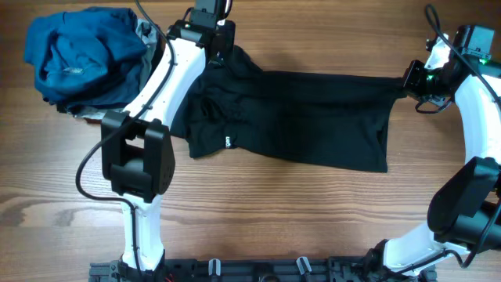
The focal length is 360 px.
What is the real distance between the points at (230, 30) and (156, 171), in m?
0.41
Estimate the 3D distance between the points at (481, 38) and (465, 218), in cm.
34.5
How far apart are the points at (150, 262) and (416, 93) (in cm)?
62.8
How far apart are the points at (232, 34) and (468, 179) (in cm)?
54.3
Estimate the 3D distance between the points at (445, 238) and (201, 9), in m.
0.55
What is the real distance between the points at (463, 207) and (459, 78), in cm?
24.1
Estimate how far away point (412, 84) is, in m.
0.74
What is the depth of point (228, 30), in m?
0.79
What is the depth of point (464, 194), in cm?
45.0
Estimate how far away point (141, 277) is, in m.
0.68
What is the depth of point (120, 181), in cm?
53.8
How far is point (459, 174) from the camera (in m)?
0.47
